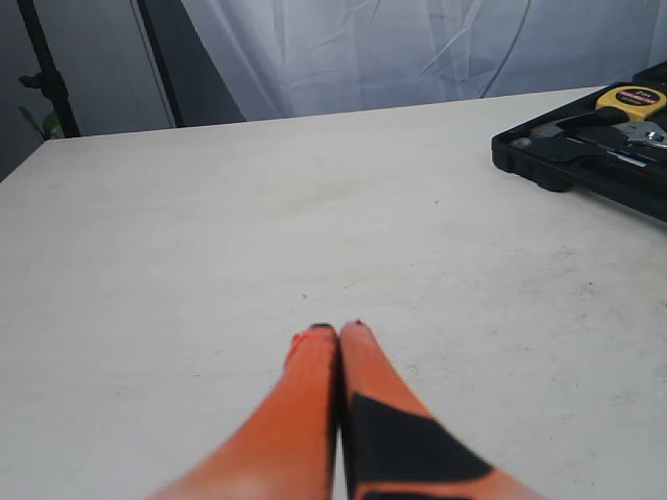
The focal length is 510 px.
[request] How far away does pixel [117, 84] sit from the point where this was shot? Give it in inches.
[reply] 43.0 in
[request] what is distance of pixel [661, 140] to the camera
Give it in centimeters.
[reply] 48.1 cm
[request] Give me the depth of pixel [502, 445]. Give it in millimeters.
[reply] 287 mm
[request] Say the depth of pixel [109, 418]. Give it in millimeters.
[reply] 325 mm
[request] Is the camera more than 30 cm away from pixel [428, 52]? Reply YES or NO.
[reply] YES
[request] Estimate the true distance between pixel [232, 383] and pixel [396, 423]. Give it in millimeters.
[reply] 283 mm
